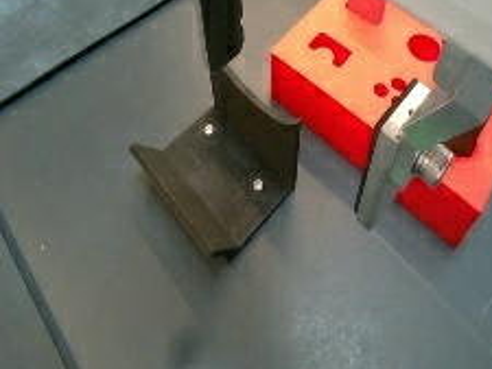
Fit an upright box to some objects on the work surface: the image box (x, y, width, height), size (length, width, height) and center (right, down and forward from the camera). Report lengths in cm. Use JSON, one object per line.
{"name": "black metal bracket", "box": [131, 68, 169, 190], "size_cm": [11.7, 10.6, 5.9], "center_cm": [-3.0, -1.6, 32.6]}

